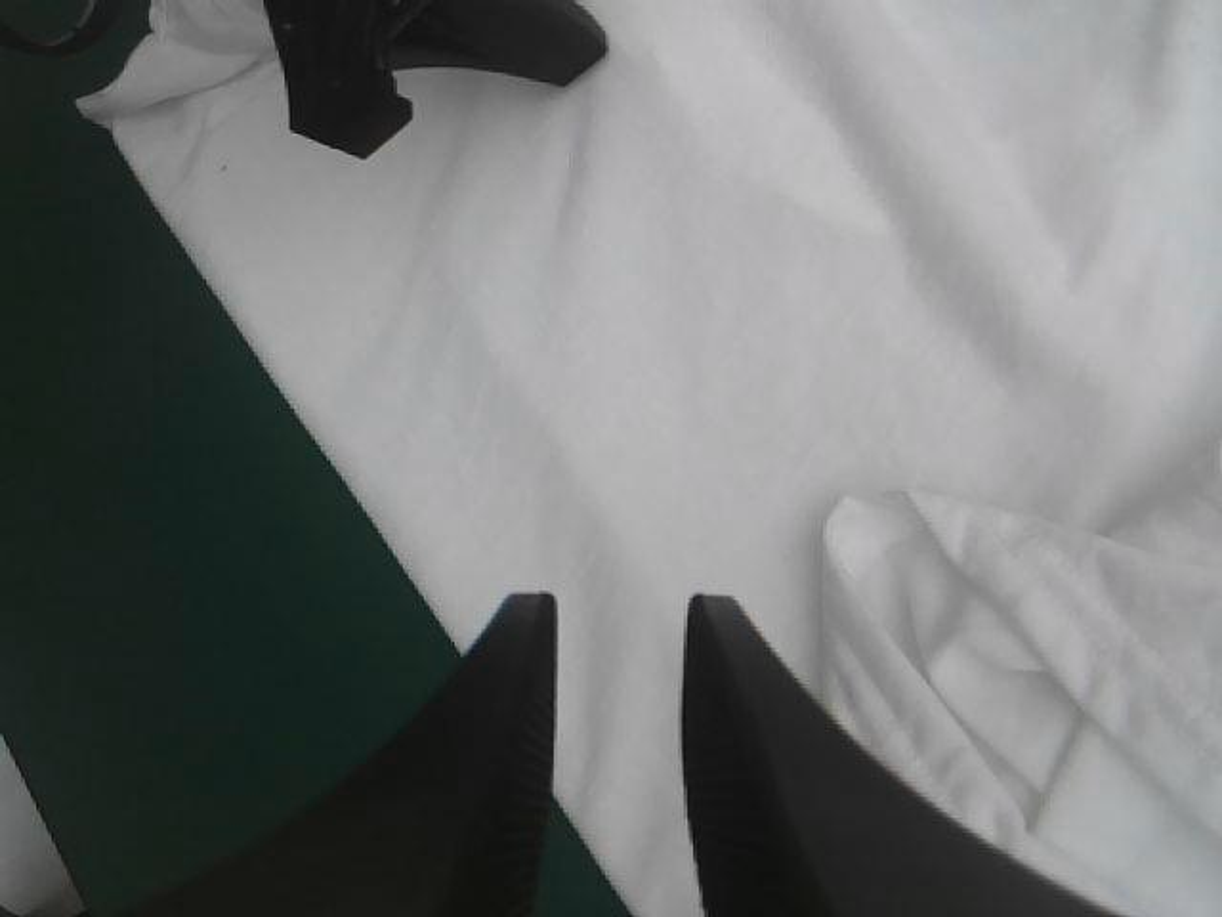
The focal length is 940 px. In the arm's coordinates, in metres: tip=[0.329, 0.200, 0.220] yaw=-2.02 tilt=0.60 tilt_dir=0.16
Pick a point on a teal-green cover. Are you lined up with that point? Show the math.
Teal-green cover: pixel (174, 575)
Going straight down, the gripper lands at: (801, 594)
Error right in the image ≈ -0.225 m
Error up in the image ≈ -0.003 m
Image right, in the arm's axes = (cos(yaw), sin(yaw)) = (cos(-2.02), sin(-2.02)) = (-0.434, -0.901)
Image up, in the arm's axes = (-sin(yaw), cos(yaw)) = (0.901, -0.434)
Move = error right × image right + error up × image up = -0.225 × (-0.434, -0.901) + (-0.003) × (0.901, -0.434) = (0.095, 0.204) m
Target = tip + move = (0.329, 0.200) + (0.095, 0.204) = (0.424, 0.404) m
Length of the move = √(0.095² + 0.204²) = 0.225 m
Lined up (within 0.02 m)? 0.225 ≥ 0.02, so no
